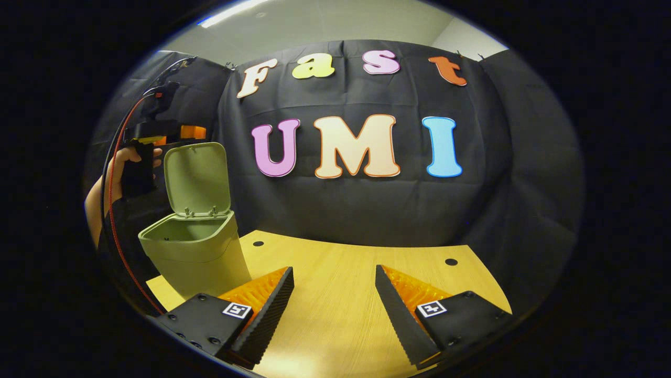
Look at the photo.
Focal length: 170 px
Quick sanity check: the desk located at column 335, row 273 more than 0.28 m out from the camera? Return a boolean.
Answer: True
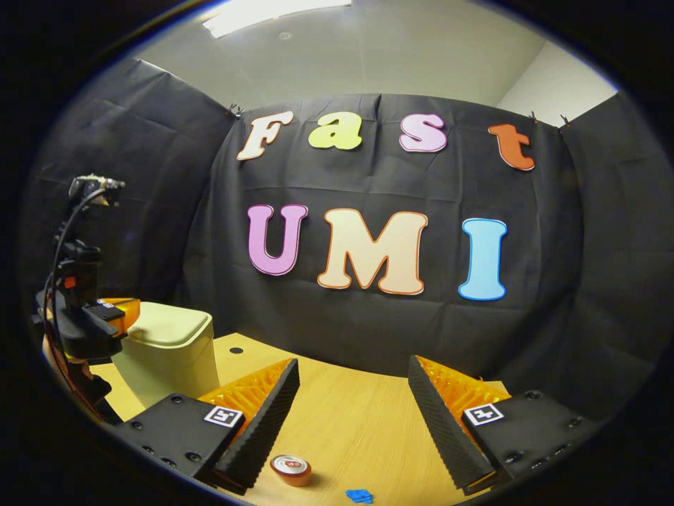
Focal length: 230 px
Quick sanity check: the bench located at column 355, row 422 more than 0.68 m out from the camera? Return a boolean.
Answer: False
